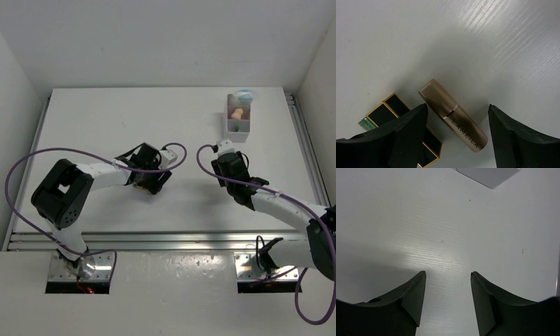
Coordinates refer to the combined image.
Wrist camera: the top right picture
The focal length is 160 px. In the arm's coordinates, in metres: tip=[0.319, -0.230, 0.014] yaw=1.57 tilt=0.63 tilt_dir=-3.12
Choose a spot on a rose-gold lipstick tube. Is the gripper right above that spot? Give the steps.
Rose-gold lipstick tube: pixel (453, 115)
Spot straight below the gripper: (457, 107)
Gap right in the image ≈ -0.003 m
Gap up in the image ≈ -0.004 m
Image right, in the arm's axes = (cos(yaw), sin(yaw)) = (cos(1.57), sin(1.57)) = (0.001, 1.000)
Image up, in the arm's axes = (-sin(yaw), cos(yaw)) = (-1.000, 0.001)
Move = gap right × image right + gap up × image up = -0.003 × (0.001, 1.000) + (-0.004) × (-1.000, 0.001) = (0.004, -0.003) m
New position = tip + move = (0.319, -0.230) + (0.004, -0.003) = (0.323, -0.233) m
Distance to move = √(0.004² + (-0.003)²) = 0.005 m
Lined up (within 0.02 m)? 0.005 < 0.02, so yes
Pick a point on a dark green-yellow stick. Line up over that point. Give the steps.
Dark green-yellow stick: pixel (396, 111)
Spot straight below the gripper: (457, 107)
Gap right in the image ≈ -0.054 m
Gap up in the image ≈ 0.002 m
Image right, in the arm's axes = (cos(yaw), sin(yaw)) = (cos(1.57), sin(1.57)) = (0.001, 1.000)
Image up, in the arm's axes = (-sin(yaw), cos(yaw)) = (-1.000, 0.001)
Move = gap right × image right + gap up × image up = -0.054 × (0.001, 1.000) + 0.002 × (-1.000, 0.001) = (-0.002, -0.054) m
New position = tip + move = (0.319, -0.230) + (-0.002, -0.054) = (0.317, -0.284) m
Distance to move = √((-0.002)² + (-0.054)²) = 0.054 m
Lined up before the move (within 0.02 m)? 0.054 ≥ 0.02, so no
